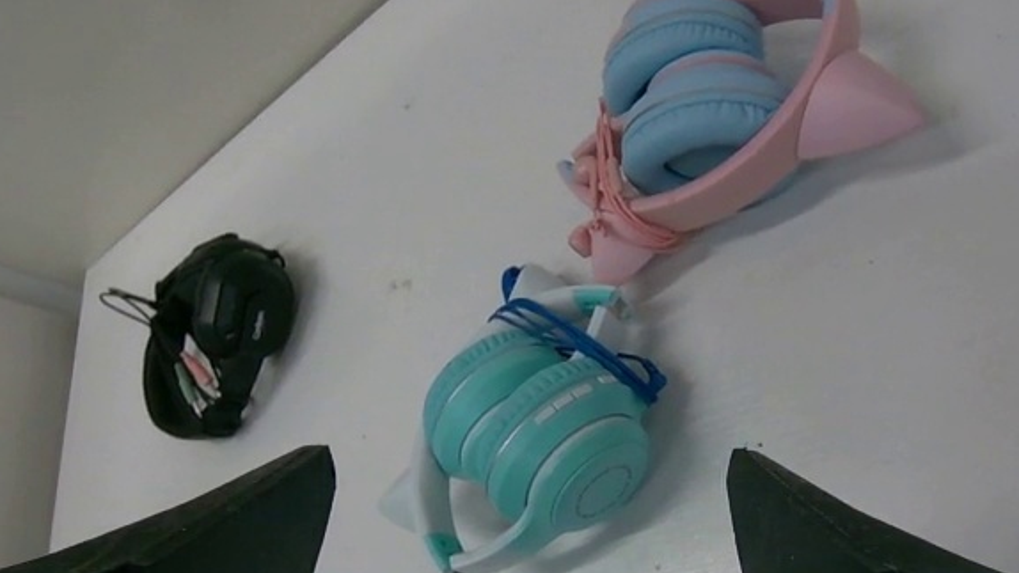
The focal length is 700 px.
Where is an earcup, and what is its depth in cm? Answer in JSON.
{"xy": [686, 20], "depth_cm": 33.2}
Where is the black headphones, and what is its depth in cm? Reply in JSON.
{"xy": [228, 298], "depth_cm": 53.4}
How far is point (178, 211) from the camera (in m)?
0.777
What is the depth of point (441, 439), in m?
0.358
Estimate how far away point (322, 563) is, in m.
0.487
